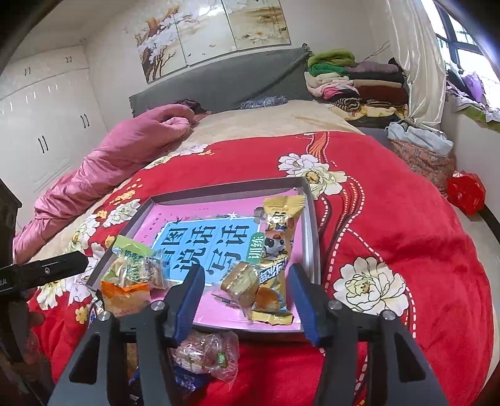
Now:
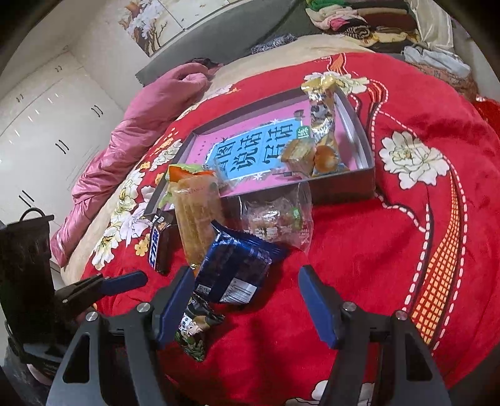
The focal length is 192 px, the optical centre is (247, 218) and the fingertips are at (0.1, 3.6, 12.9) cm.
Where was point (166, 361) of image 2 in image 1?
out of view
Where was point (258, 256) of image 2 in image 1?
[182, 384]
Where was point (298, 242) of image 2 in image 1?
[223, 376]
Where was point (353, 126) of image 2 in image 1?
[313, 250]
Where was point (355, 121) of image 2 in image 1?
[315, 247]
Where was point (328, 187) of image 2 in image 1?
[261, 336]
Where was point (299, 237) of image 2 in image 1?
[223, 373]
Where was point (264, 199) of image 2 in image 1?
[194, 331]
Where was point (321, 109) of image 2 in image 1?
[276, 245]
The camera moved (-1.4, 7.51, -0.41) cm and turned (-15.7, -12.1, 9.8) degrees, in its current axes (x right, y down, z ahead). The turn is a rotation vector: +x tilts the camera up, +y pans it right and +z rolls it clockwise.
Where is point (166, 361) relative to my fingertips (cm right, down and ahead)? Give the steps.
In image 1: out of view, so can't triangulate
Depth ≈ 15.6 cm
Right of the camera ≈ -9.1 cm
Down from the camera ≈ 16.0 cm
Offset = (right, down, depth) - fingertips = (-9.1, 16.0, 15.6) - (0.1, 3.6, 12.9) = (-9.2, 12.4, 2.7) cm
Is that point where the fingertips would close? no
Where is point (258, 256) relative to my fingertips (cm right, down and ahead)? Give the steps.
In image 1: (182, 384)
Lens distortion: too large to triangulate
Depth ≈ 14.6 cm
Right of the camera = (x - centre x) × depth / focal length = (258 - 247) × 14.6 / 192 = 0.8 cm
Down from the camera = (y - centre y) × depth / focal length = (256 - 218) × 14.6 / 192 = 2.9 cm
Offset = (right, down, depth) - fingertips = (0.8, 2.9, 14.6) - (0.1, 3.6, 12.9) = (0.7, -0.7, 1.7) cm
Is that point where the fingertips would close? no
